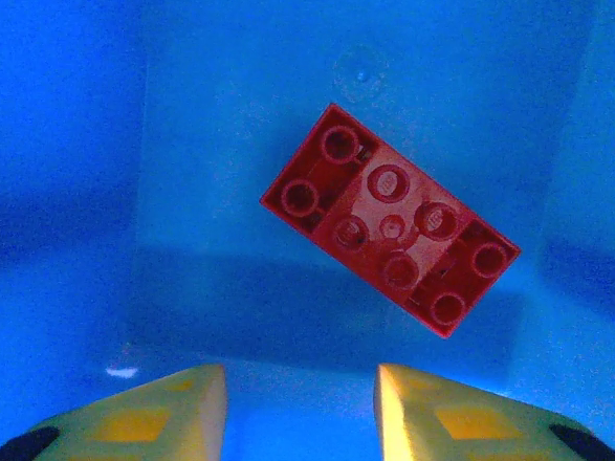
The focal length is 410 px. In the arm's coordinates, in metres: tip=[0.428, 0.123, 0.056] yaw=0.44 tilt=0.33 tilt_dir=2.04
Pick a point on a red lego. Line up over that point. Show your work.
Red lego: pixel (392, 219)
Spot straight below the gripper: (300, 327)
Gap right in the image ≈ 0.024 m
Gap up in the image ≈ 0.036 m
Image right, in the arm's axes = (cos(yaw), sin(yaw)) = (cos(0.44), sin(0.44)) = (0.905, 0.426)
Image up, in the arm's axes = (-sin(yaw), cos(yaw)) = (-0.426, 0.905)
Move = gap right × image right + gap up × image up = 0.024 × (0.905, 0.426) + 0.036 × (-0.426, 0.905) = (0.006, 0.043) m
New position = tip + move = (0.428, 0.123) + (0.006, 0.043) = (0.434, 0.166) m
Distance to move = √(0.006² + 0.043²) = 0.043 m
Already lined up (within 0.02 m)? 0.043 ≥ 0.02, so no
